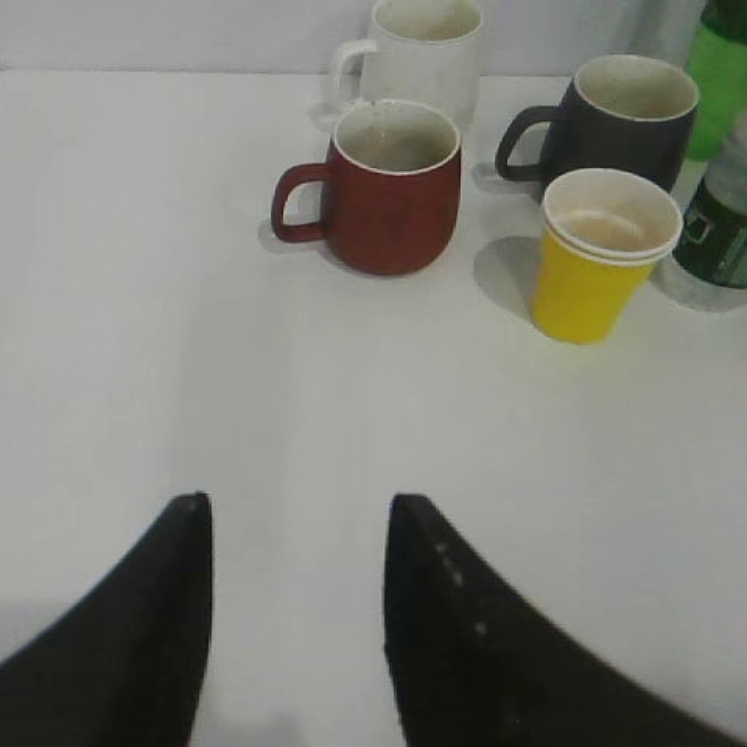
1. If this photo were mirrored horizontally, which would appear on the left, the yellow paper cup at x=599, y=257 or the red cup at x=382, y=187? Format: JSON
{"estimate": "the yellow paper cup"}
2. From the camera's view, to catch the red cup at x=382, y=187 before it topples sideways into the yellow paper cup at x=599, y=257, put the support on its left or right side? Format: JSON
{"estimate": "right"}
